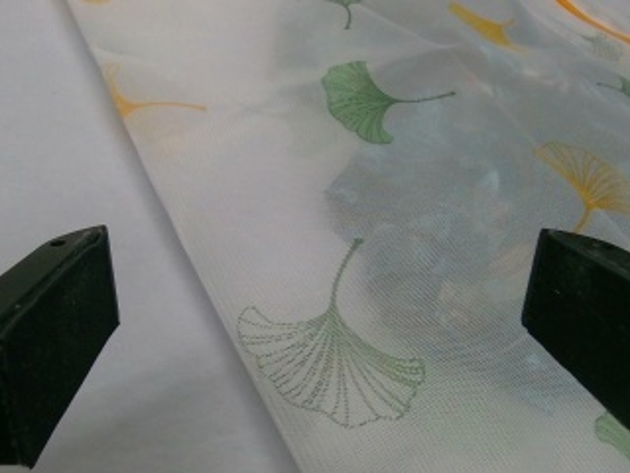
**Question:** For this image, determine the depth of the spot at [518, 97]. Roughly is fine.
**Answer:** 222 millimetres

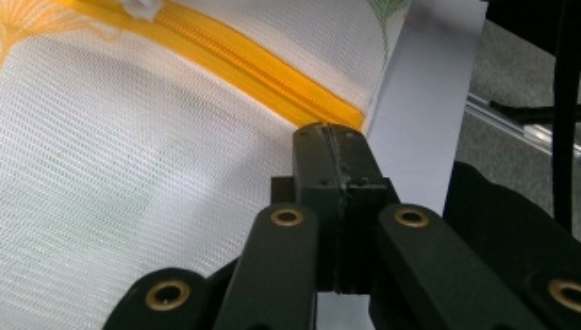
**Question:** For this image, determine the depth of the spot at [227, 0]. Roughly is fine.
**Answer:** 121 millimetres

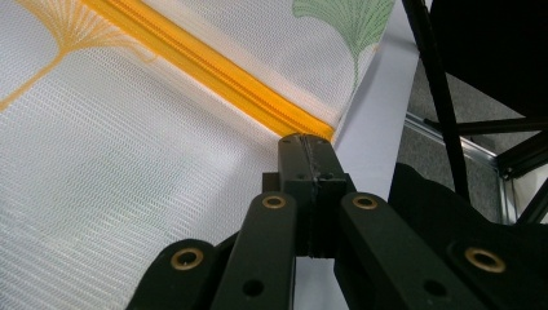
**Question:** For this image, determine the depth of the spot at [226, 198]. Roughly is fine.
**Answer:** 100 millimetres

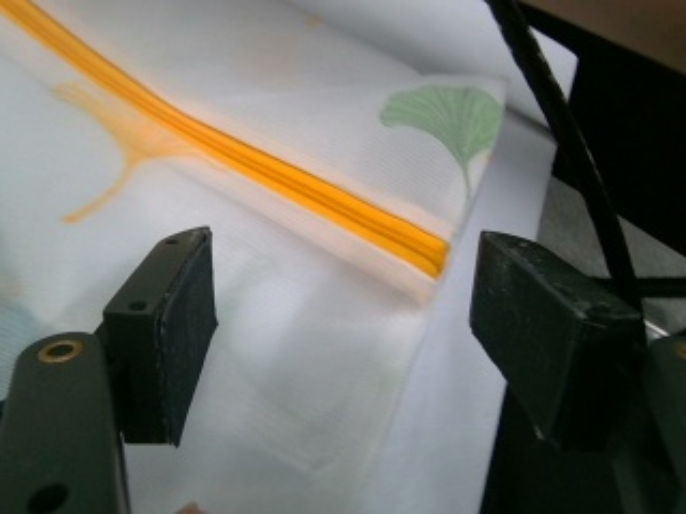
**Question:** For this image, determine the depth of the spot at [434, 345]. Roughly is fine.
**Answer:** 137 millimetres

